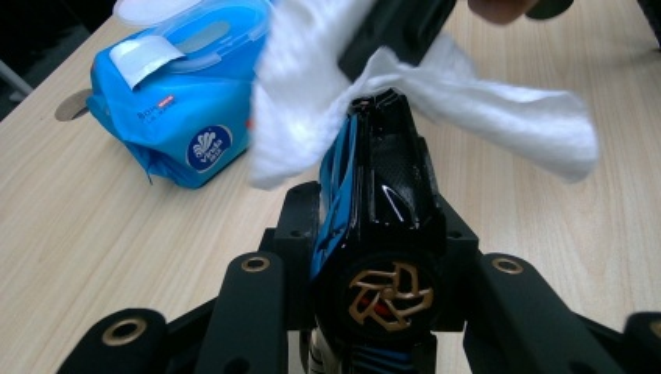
depth at the spot at pixel (593, 268): 7 in.
the spot at pixel (635, 301) distance from lens: 6 in.
sensor-to-spot at pixel (348, 78) distance: 4 in.
the spot at pixel (593, 268) → the spot at pixel (161, 91) length: 11 in.
farther from viewpoint the spot at pixel (89, 102) vs the spot at pixel (398, 304): The spot at pixel (89, 102).
farther from lens, the spot at pixel (161, 91) or the spot at pixel (460, 262): The spot at pixel (161, 91).
